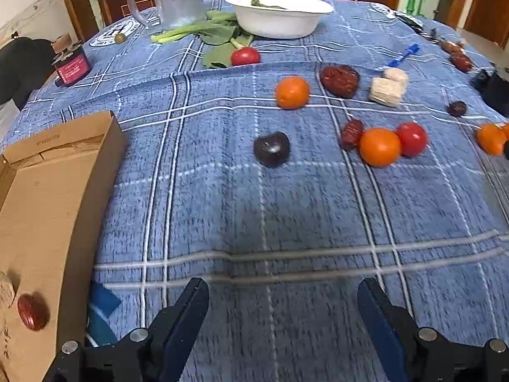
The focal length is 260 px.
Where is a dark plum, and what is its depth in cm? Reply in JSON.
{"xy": [271, 148], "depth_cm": 17.9}
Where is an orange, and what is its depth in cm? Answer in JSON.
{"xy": [379, 146], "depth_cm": 18.0}
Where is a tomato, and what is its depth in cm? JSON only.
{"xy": [412, 139], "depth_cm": 18.3}
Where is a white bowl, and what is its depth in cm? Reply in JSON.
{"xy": [279, 18], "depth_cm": 26.0}
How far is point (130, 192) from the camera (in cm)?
18.0
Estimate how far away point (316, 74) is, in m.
0.256
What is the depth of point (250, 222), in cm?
17.0
